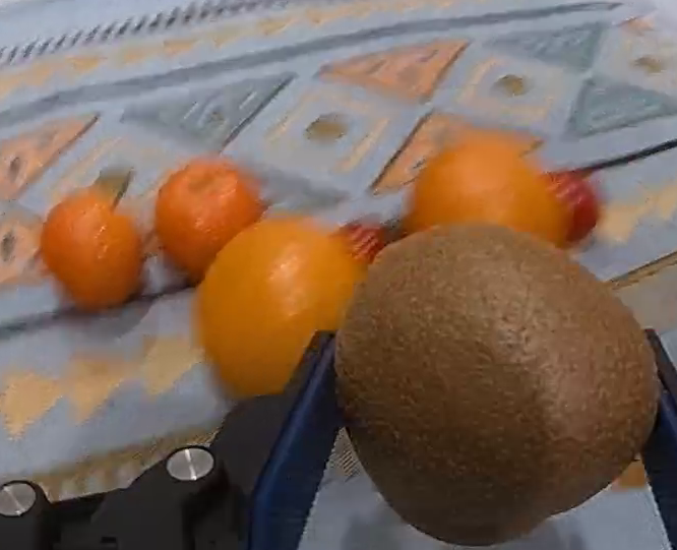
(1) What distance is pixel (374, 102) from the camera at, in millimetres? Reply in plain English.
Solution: It's about 298 millimeters away.
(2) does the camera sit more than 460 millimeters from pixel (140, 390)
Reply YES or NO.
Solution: NO
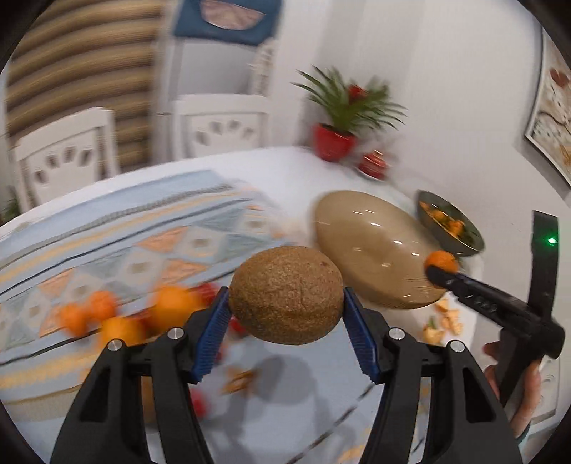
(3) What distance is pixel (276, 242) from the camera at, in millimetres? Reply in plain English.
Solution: It's about 355 millimeters away.
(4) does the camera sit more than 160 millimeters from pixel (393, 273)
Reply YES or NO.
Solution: YES
